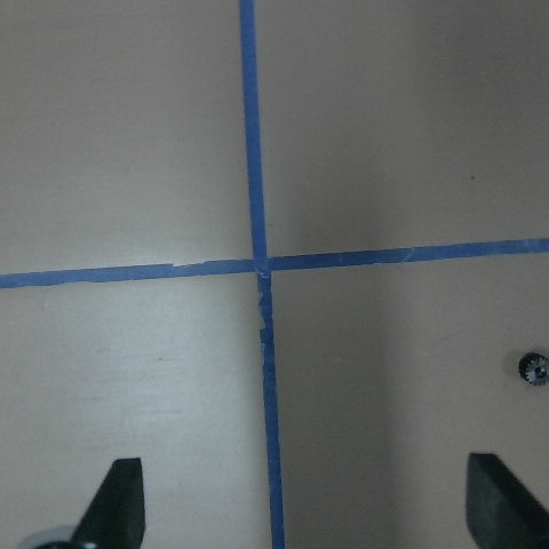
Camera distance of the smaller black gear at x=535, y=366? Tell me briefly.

It's about 0.380 m away.

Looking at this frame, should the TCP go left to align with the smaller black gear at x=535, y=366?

nope

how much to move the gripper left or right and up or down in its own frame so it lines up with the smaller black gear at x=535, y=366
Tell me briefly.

You'd move 0.183 m to the right and 0.032 m down.

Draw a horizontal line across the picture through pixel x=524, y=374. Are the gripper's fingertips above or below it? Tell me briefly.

The gripper's fingertips appear below pixel x=524, y=374 in the picture.

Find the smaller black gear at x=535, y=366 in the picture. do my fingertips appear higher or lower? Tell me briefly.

In the picture, the fingertips appear lower than the smaller black gear at x=535, y=366.

